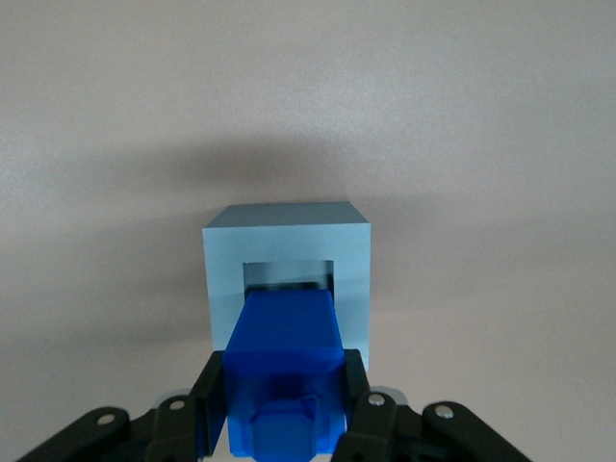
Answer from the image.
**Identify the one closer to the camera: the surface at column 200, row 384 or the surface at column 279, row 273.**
the surface at column 200, row 384

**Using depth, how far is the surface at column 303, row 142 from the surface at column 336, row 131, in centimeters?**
2.5 cm

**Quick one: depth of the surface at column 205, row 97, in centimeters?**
25.7 cm

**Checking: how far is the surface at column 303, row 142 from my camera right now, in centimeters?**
26.6 cm

